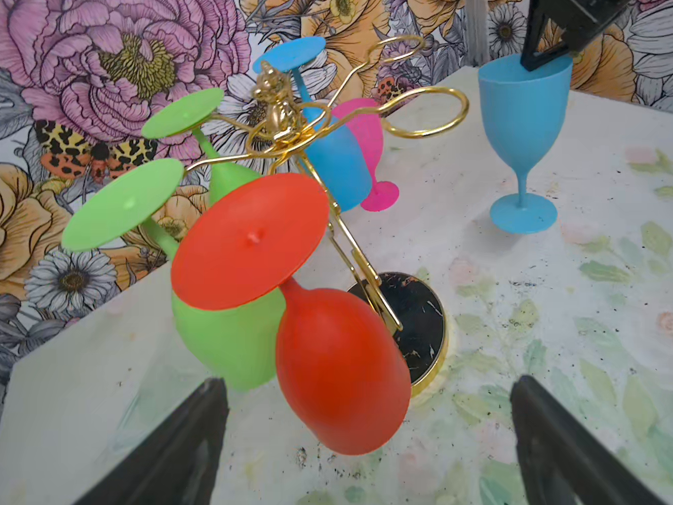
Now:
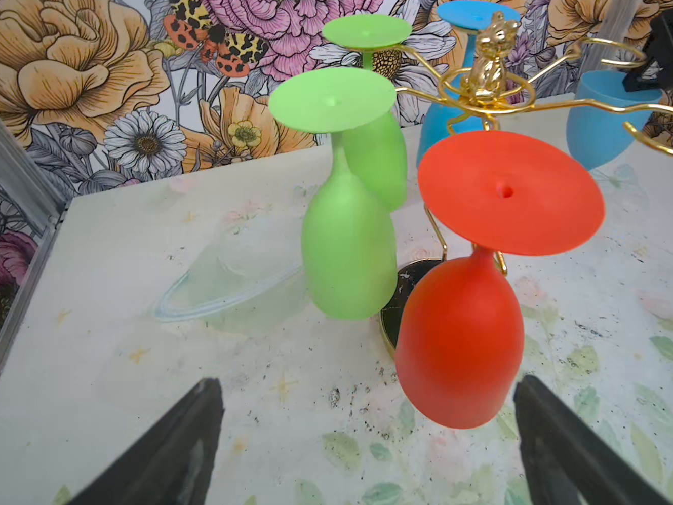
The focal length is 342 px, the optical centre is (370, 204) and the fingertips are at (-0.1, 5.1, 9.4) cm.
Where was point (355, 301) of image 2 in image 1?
[251, 368]
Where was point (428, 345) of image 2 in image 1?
[298, 393]
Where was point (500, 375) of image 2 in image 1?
[379, 387]
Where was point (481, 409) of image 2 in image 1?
[375, 427]
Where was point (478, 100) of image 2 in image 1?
[282, 141]
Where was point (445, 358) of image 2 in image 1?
[312, 395]
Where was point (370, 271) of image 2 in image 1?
[250, 335]
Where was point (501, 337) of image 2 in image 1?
[358, 352]
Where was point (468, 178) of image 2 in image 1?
[226, 236]
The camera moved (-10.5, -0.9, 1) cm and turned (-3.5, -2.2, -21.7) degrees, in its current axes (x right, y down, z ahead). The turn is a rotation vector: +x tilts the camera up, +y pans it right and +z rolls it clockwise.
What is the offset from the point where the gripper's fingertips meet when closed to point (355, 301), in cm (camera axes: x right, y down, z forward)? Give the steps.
In image 1: (251, 368)
Lens distortion: small
Without the rotation = (251, 368) rotated by (3.5, 2.2, 21.7) degrees = (222, 291)
Shift in x = 222 - 355 = -133 px
Pixels from centre = 222 - 370 = -148 px
Depth = (focal length × move right - pixels from centre × move ahead) / shift = (342 × (-10.5) - (-148) × 1) / (-133) = (-3591 - (-148)) / (-133) = -3443 / (-133) = 25.9 cm
Right of the camera ≈ -1.1 cm
Down from the camera ≈ 6.9 cm
Offset = (right, down, depth) - fingertips = (-1.1, 6.9, 25.9) - (-0.1, 5.1, 9.4) = (-1.0, 1.8, 16.5) cm
Between the fingers? no
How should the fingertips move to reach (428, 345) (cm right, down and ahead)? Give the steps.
In image 1: (298, 393)
Lens distortion: small
Without the rotation = (298, 393) rotated by (3.5, 2.2, 21.7) degrees = (255, 330)
Shift in x = 255 - 428 = -173 px
Pixels from centre = 255 - 370 = -115 px
Depth = (focal length × move right - pixels from centre × move ahead) / shift = (342 × (-10.5) - (-115) × 1) / (-173) = (-3591 - (-115)) / (-173) = -3476 / (-173) = 20.1 cm
Right of the camera ≈ 3.4 cm
Down from the camera ≈ 7.8 cm
Offset = (right, down, depth) - fingertips = (3.4, 7.8, 20.1) - (-0.1, 5.1, 9.4) = (3.5, 2.7, 10.7) cm
Between the fingers? no
